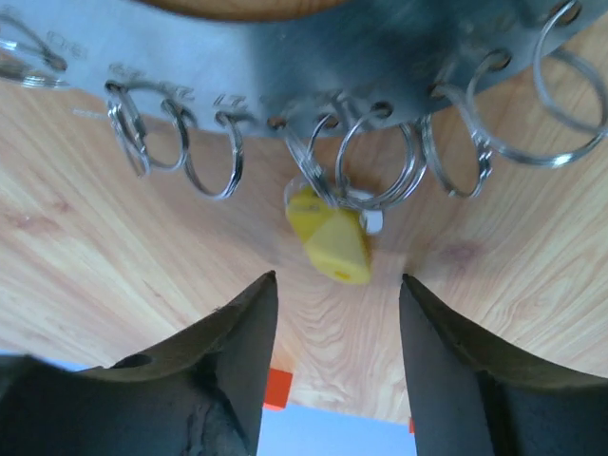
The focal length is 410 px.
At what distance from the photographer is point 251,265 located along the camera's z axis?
167mm

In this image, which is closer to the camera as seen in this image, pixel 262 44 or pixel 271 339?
pixel 262 44

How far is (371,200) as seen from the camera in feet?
0.352

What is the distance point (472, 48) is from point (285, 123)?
0.135 ft

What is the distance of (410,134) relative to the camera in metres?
0.088

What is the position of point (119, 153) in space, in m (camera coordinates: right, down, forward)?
(-0.052, -0.021, 0.121)

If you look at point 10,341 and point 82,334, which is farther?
point 10,341

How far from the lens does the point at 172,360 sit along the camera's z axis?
7.4cm

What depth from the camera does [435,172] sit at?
9.5 centimetres

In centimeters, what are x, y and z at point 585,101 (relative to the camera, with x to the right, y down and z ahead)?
(5.2, -2.4, 7.1)

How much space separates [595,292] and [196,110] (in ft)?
0.437

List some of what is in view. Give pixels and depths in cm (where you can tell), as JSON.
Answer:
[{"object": "yellow-tagged key", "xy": [332, 242], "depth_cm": 12.8}, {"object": "keyring", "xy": [360, 57]}]

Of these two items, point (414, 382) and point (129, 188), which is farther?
point (129, 188)

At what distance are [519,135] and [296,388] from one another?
0.331m

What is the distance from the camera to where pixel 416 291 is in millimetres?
120

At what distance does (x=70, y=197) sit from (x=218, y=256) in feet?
0.180

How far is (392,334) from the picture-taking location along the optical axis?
20.1 cm

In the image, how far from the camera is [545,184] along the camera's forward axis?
0.092 m
